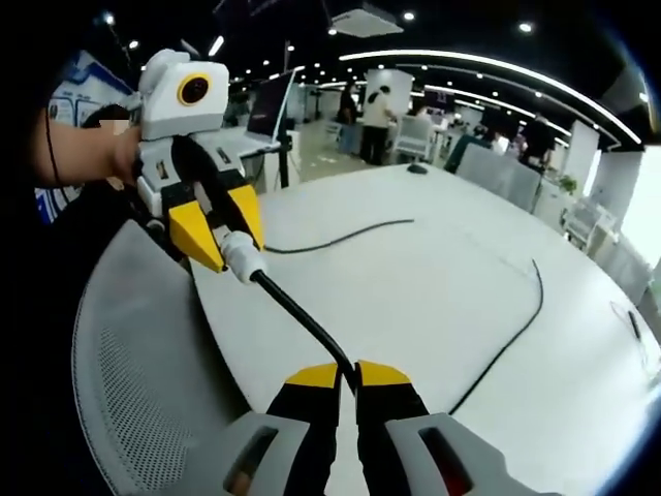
1. Say whether the point at (490, 216) sits closer to the lens than the point at (474, 403) does.
No
2. Give me the depth of the point at (390, 121). Answer in centimeters. A rough figure will do.
303
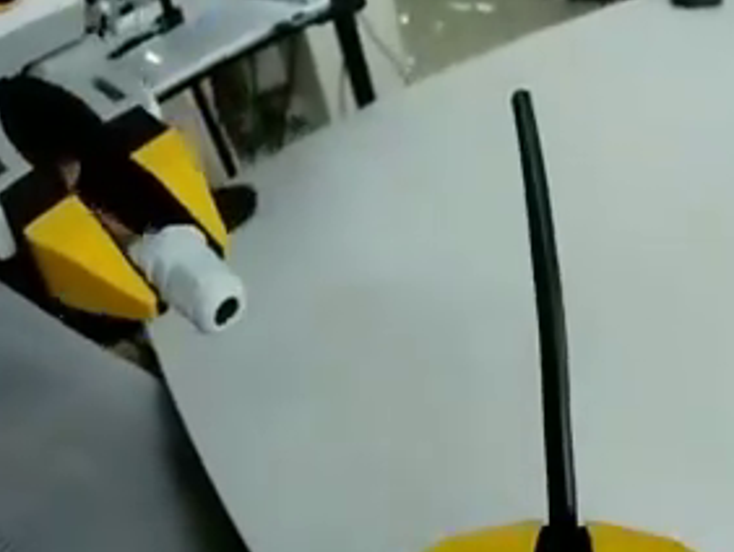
3. Say whether the point at (344, 433) sits closer to the lens than the point at (300, 368) does.
Yes
4. Give me the depth of the point at (266, 498). Answer in centimeters. A rough figure will do.
31
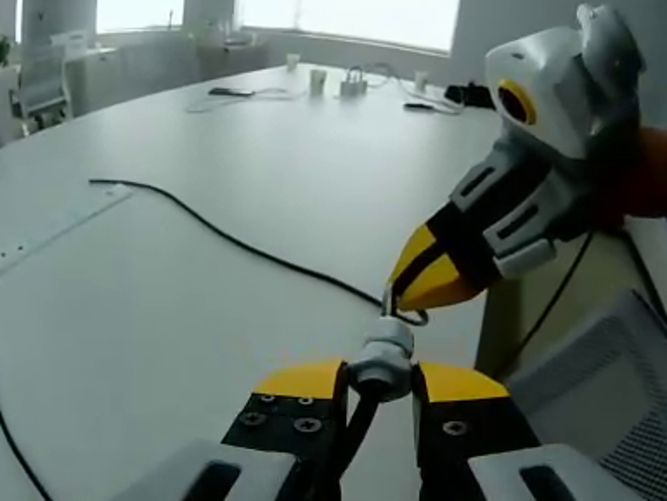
5. Say whether the point at (127, 267) sits closer to the lens than the point at (388, 16) does.
Yes
6. Give me the depth of the point at (141, 30). Answer in centimeters. A rough figure will do.
306
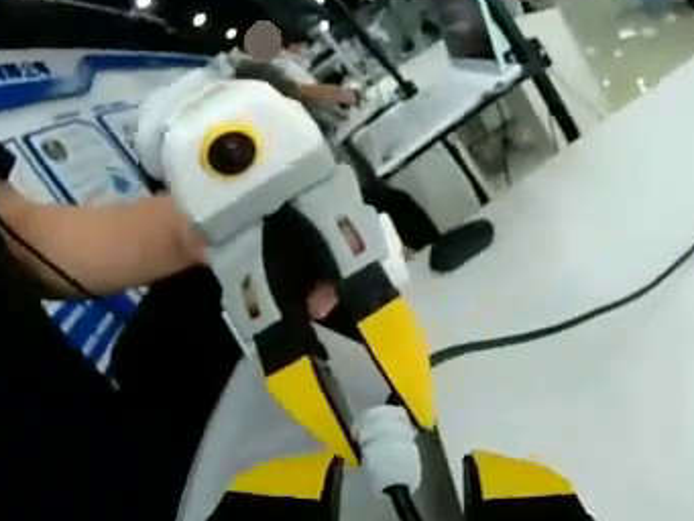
7. Say whether the point at (139, 31) sits closer to the lens than the point at (316, 497) does.
No
8. Give me the depth of the point at (241, 487). Answer in centimeters. A rough figure will do.
9
